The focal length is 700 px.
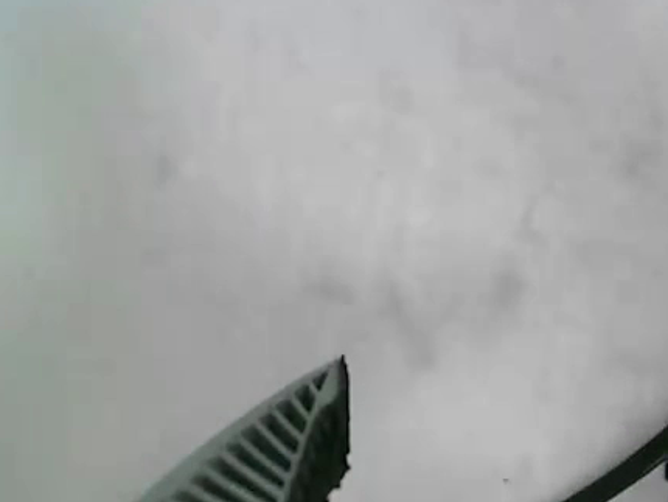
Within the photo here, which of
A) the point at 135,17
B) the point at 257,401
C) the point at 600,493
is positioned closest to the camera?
the point at 600,493

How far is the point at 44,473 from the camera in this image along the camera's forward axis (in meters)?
0.18

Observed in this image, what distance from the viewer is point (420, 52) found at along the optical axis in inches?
7.18

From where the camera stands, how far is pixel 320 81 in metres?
0.19

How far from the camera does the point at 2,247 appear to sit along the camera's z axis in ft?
0.65

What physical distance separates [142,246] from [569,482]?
0.399ft

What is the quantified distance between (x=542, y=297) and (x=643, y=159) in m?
0.04

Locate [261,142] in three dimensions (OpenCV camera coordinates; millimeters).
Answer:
(-19, -29, 187)

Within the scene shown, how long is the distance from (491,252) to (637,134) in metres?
0.05

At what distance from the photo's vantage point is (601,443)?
0.16m

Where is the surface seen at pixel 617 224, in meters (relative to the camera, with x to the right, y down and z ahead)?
(0.068, -0.006, 0.165)

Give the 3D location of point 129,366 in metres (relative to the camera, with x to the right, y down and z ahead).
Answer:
(-0.052, 0.029, 0.184)

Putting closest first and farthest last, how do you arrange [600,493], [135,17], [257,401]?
1. [600,493]
2. [257,401]
3. [135,17]

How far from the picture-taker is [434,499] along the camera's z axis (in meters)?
0.16

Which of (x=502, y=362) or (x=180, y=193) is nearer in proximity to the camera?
(x=502, y=362)

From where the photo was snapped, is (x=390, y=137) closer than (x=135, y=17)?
Yes

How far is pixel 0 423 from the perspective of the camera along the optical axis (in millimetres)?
189

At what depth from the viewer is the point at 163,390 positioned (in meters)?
0.18

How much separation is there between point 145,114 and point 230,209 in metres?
0.04

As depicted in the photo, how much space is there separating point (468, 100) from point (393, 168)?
0.085 ft

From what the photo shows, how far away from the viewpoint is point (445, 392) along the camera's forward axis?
6.57 inches

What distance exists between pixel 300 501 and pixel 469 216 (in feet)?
0.31
